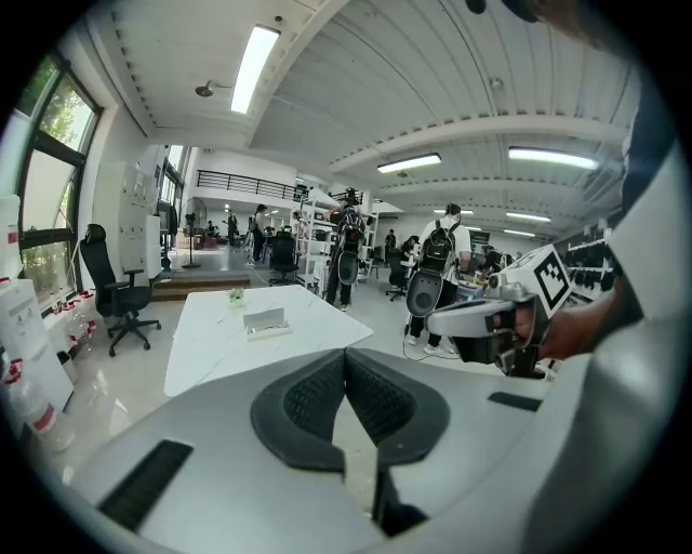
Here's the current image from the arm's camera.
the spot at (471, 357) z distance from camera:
0.17 m.
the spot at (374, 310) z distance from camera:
2.78 m.
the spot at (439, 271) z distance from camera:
1.37 m.
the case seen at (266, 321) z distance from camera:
0.59 m.
